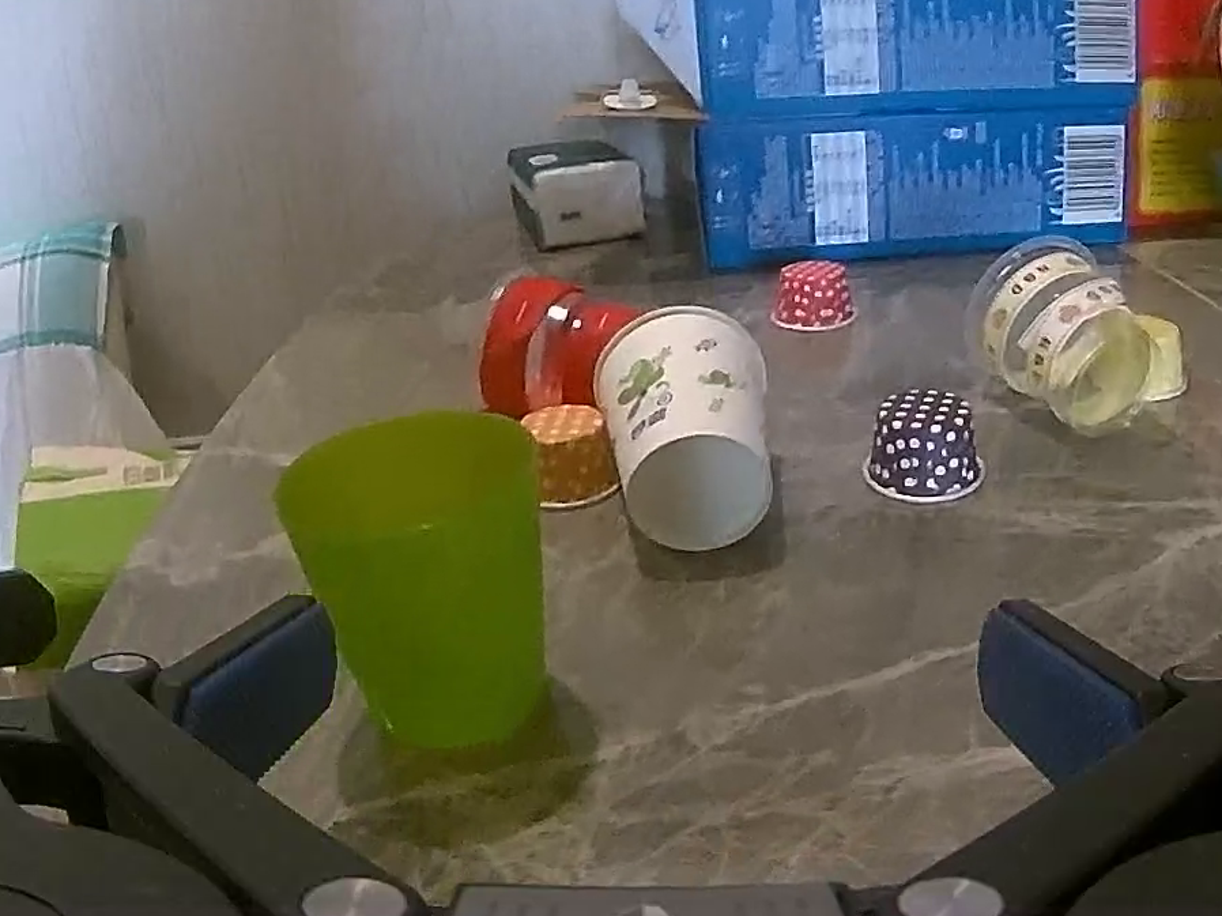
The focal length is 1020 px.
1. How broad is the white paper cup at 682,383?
2.1 inches
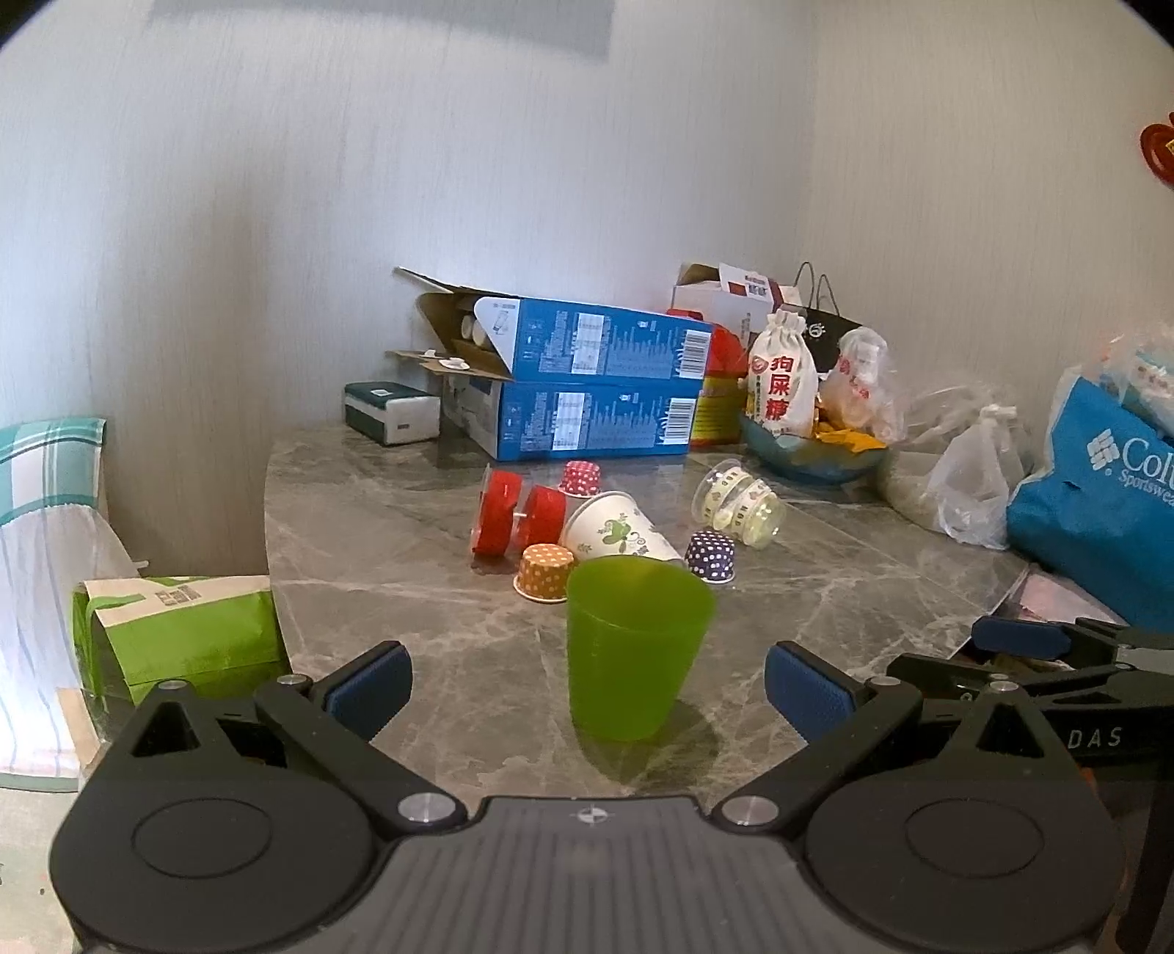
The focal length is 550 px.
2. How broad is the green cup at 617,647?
2.5 inches
